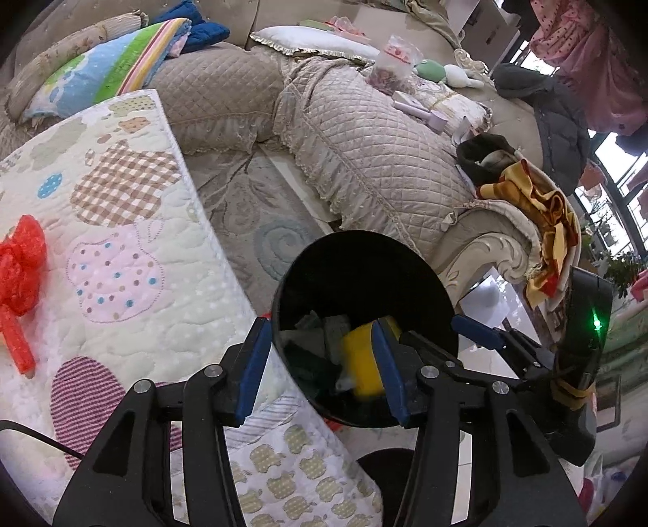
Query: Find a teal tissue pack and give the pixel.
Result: not in the image
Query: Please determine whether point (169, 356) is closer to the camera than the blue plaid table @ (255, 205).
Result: no blue plaid table in this image
